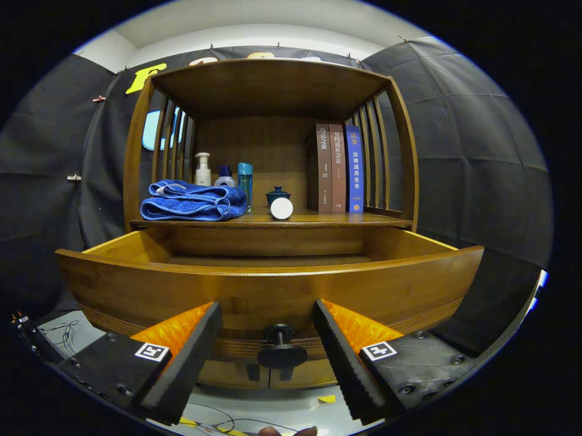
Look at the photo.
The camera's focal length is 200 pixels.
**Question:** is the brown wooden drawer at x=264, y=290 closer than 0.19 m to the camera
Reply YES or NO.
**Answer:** YES

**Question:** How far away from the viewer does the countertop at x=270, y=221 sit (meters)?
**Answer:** 0.307 m

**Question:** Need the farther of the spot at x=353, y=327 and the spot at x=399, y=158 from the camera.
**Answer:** the spot at x=399, y=158

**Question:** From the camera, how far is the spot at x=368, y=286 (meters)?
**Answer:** 0.148 m

